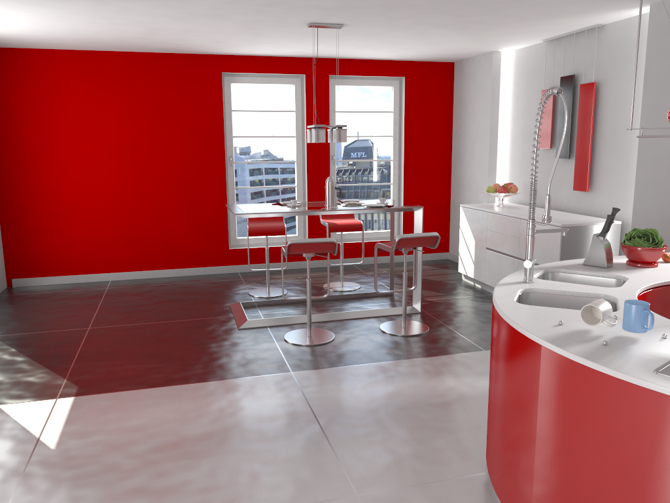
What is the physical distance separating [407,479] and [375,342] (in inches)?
76.3

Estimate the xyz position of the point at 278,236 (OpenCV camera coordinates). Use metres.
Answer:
(-0.72, -0.19, 7.42)

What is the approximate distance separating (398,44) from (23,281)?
494cm

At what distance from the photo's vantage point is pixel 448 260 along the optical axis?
25.9 ft

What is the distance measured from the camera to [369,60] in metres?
7.24

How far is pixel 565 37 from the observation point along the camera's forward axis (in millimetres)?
5661

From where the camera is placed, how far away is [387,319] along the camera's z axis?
5.25 metres

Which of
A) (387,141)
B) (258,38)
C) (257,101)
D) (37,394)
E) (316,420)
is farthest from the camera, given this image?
(387,141)

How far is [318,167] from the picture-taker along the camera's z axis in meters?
7.30

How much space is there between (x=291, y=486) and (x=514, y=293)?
136cm

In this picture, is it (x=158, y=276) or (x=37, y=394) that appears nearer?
(x=37, y=394)

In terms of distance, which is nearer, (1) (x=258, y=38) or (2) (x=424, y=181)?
(1) (x=258, y=38)

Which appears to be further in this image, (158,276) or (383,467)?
(158,276)

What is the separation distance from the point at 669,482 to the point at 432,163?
634 centimetres

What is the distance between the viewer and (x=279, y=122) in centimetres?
719

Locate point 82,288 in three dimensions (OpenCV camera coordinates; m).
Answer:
(-2.83, 0.41, 6.48)

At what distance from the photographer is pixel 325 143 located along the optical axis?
7270 mm

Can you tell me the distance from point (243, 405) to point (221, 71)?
14.9 ft

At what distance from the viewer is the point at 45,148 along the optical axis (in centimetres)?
644

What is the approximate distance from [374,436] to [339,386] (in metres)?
0.69

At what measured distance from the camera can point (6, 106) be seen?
6266mm

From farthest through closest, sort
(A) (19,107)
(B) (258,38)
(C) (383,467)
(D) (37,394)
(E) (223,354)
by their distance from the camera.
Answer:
1. (A) (19,107)
2. (B) (258,38)
3. (E) (223,354)
4. (D) (37,394)
5. (C) (383,467)

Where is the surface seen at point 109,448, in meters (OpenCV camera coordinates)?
(-1.18, 1.03, 3.03)
